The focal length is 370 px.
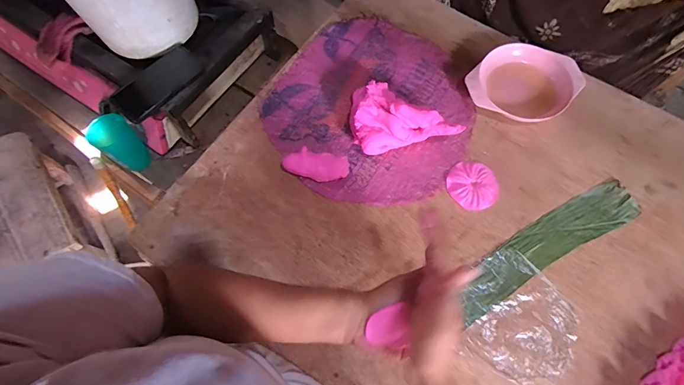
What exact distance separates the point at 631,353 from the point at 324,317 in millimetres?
410

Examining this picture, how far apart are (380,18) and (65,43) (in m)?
0.61

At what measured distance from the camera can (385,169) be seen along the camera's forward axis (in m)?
0.56

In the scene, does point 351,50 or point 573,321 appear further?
point 351,50

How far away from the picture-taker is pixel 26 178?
1243 mm

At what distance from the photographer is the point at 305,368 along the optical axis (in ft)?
1.52

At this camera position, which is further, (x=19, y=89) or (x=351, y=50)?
(x=19, y=89)

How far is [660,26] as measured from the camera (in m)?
0.54

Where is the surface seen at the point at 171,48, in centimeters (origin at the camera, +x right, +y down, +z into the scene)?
(-32.9, -27.8, 71.1)

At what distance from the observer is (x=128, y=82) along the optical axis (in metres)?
0.67

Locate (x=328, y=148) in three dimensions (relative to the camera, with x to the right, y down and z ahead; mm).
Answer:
(-21, -67, 566)

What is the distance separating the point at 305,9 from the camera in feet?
3.15

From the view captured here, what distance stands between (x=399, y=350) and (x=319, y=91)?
407mm

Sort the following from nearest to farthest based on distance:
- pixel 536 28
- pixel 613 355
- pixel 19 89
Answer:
pixel 613 355, pixel 536 28, pixel 19 89

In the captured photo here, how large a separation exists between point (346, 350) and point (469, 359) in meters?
0.16

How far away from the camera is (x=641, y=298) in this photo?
0.50 meters

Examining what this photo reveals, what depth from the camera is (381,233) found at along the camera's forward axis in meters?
0.53

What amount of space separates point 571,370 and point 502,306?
0.11 metres

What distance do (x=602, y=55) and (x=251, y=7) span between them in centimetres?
66.1

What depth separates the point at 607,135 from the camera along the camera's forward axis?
596 mm

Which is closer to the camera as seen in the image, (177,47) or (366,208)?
(366,208)

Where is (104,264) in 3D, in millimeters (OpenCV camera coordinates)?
(-214, 65, 332)

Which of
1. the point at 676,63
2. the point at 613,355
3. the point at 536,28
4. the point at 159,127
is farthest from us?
the point at 159,127
